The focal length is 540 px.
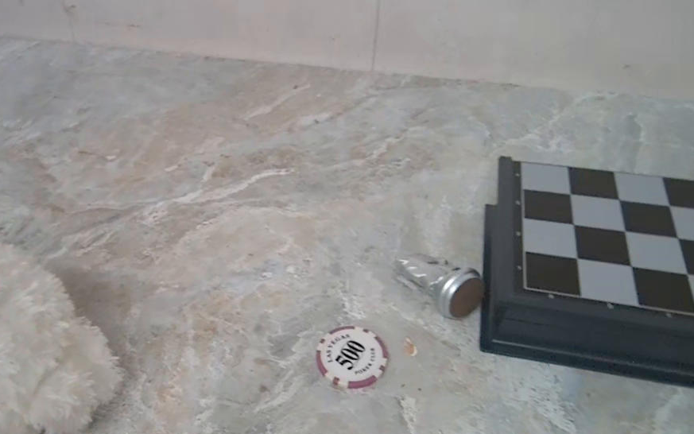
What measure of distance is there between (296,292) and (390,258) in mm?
68

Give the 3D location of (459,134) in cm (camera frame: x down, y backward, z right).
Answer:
(-5.6, -47.4, 8.7)

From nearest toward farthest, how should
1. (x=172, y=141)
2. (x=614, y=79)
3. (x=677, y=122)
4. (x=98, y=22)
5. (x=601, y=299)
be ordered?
1. (x=601, y=299)
2. (x=172, y=141)
3. (x=677, y=122)
4. (x=614, y=79)
5. (x=98, y=22)

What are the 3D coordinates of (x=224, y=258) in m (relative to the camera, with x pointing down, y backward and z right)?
(0.028, -0.357, -0.084)

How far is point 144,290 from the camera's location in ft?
1.09

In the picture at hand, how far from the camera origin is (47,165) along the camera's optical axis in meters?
0.43

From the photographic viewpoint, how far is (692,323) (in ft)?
0.93

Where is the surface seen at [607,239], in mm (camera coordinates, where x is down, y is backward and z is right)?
(16, -327, 145)

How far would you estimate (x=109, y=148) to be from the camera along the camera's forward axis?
1.470ft

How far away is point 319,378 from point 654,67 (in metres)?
0.42

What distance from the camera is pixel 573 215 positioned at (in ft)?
1.12

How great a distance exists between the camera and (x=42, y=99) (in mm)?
502

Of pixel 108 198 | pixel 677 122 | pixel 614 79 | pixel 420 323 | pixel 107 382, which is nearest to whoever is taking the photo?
pixel 107 382

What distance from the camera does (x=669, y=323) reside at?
284mm

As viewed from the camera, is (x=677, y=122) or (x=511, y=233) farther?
(x=677, y=122)

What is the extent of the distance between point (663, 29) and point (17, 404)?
54.6 centimetres

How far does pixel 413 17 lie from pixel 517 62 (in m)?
0.10

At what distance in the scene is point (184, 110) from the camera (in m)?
0.49

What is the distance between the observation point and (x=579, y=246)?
1.054 ft

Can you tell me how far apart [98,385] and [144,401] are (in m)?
0.03

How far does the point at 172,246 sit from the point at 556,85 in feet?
1.26

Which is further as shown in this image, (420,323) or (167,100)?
(167,100)
